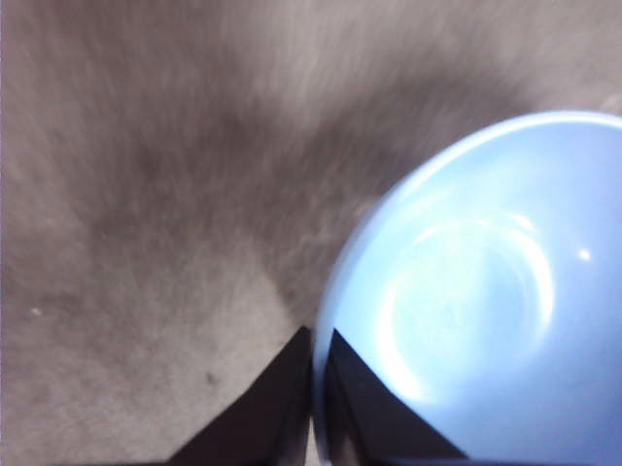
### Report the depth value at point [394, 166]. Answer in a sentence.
The distance between the camera and point [394, 166] comes out to 0.175m.

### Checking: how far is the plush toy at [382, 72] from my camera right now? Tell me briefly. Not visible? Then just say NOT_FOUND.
NOT_FOUND

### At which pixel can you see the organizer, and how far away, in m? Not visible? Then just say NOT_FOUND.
NOT_FOUND

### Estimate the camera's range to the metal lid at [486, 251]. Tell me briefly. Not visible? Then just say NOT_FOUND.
NOT_FOUND

